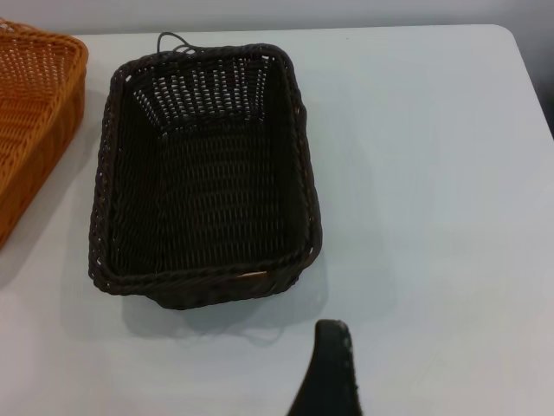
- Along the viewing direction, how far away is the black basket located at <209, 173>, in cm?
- about 59.4 cm
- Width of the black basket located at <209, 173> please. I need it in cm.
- about 20.5 cm
